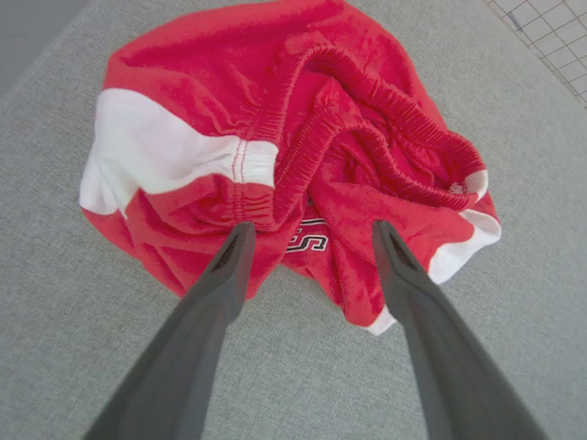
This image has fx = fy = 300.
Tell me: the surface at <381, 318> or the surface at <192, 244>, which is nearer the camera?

The surface at <192, 244>.

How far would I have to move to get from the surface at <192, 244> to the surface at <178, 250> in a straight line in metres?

0.010 meters.

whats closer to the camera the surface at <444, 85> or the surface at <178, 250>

The surface at <178, 250>.

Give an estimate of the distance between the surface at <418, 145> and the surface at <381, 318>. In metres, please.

0.100 meters.

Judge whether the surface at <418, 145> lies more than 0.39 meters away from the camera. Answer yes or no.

No.

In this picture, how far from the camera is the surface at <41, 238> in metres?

0.158 meters.

